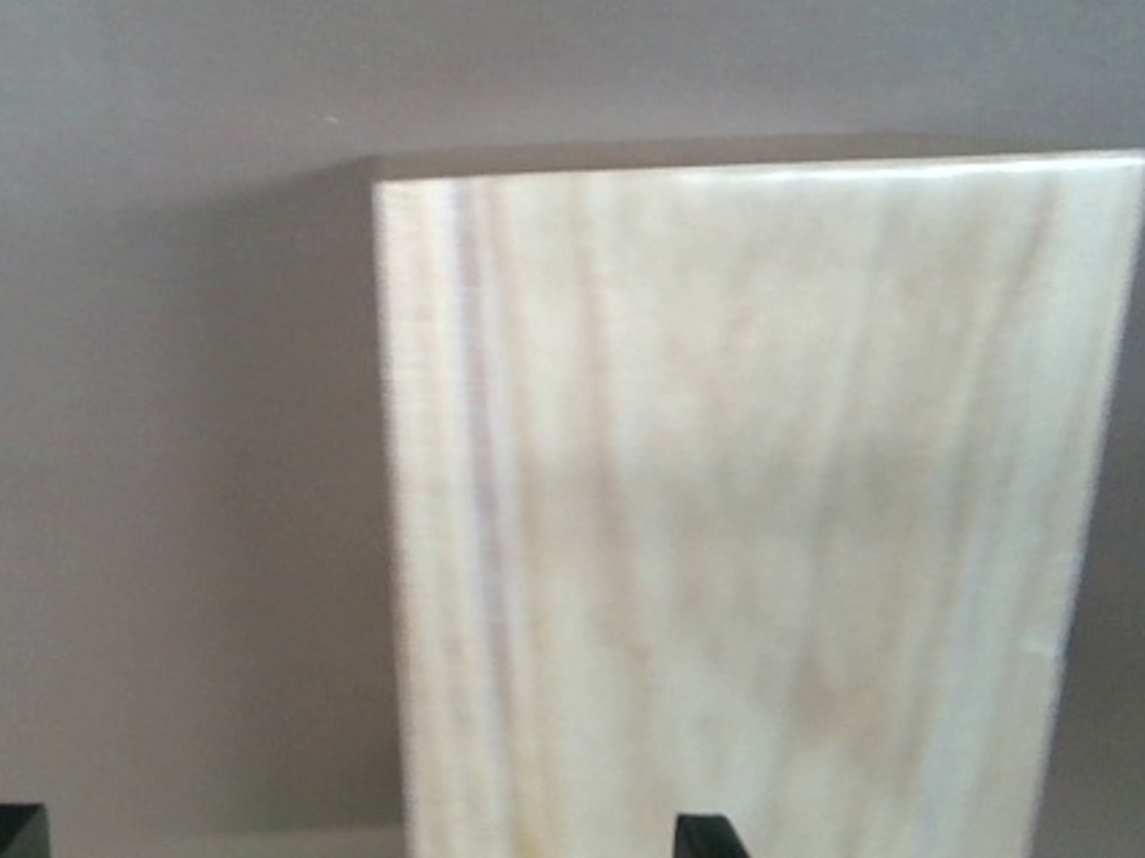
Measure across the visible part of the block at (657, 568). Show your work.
Actual size ≈ 25.7 cm
Endpoints: (397, 580), (1080, 551)
Apparent size = √((1080 − 397)² + (580 − 551)²) = 684 px
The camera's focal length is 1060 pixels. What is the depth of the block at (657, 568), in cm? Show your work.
Depth = focal length × actual size / apparent size = 1060 × 25.7 / 684 = 39.8 cm
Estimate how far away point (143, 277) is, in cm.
55.6
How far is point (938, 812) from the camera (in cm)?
43.1
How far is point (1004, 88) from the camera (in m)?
0.55
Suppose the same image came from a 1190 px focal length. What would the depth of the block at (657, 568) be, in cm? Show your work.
Depth = focal length × actual size / apparent size = 1190 × 25.7 / 684 = 44.7 cm
